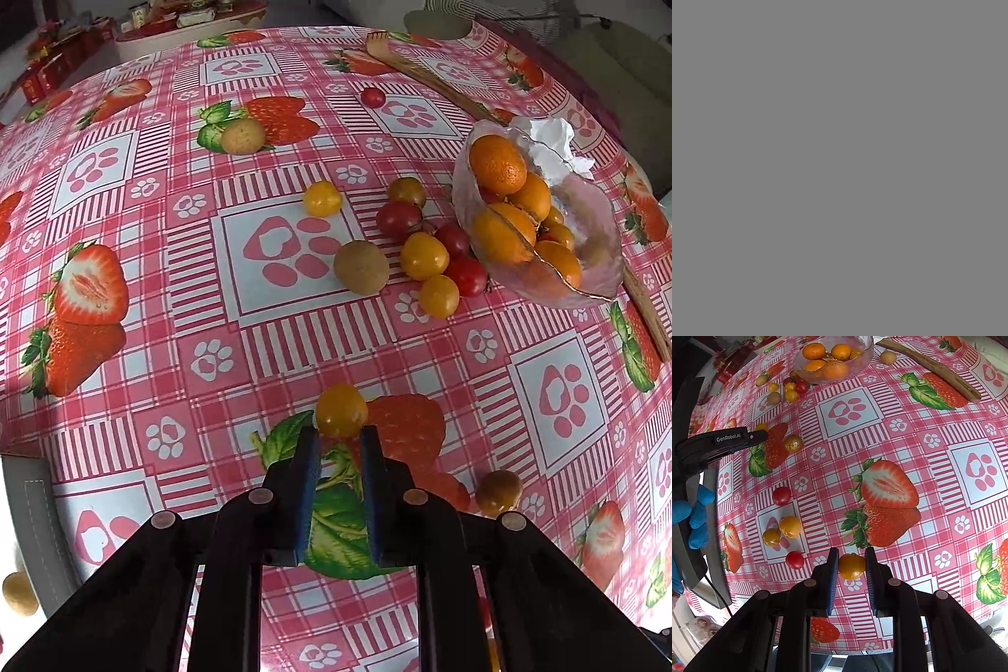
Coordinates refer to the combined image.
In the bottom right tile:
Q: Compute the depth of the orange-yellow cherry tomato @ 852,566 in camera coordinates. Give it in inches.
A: Close to 4.3 in.
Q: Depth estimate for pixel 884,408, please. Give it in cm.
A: It's roughly 16.1 cm from the lens.
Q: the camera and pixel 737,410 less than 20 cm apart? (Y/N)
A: N
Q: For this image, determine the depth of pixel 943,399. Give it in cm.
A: Around 13.7 cm.
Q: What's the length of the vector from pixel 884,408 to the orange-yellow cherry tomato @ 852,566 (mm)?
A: Estimated: 175 mm.
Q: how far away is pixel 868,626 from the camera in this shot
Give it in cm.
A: It's about 14.1 cm away.
